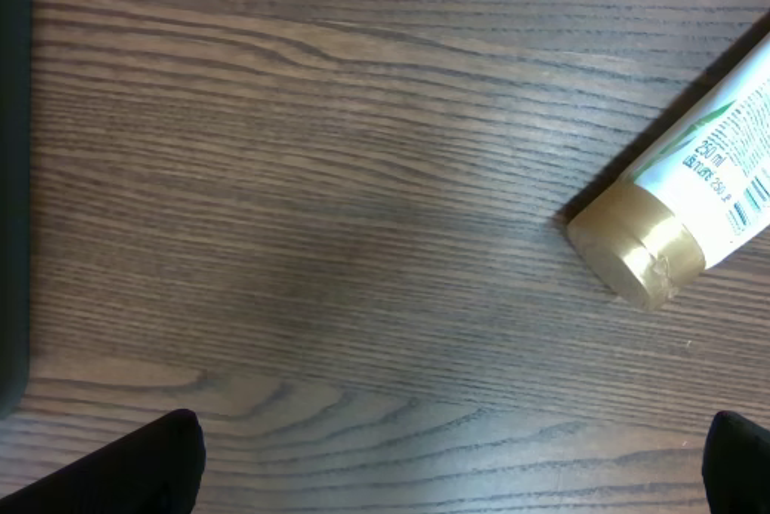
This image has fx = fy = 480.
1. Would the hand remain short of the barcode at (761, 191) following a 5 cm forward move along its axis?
yep
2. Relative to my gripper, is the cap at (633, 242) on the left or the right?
right
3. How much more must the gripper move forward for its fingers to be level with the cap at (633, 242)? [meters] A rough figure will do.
0.09 m
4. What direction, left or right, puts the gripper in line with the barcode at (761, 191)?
right
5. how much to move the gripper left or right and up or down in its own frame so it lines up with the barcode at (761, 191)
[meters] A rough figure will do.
0.11 m to the right, 0.02 m up
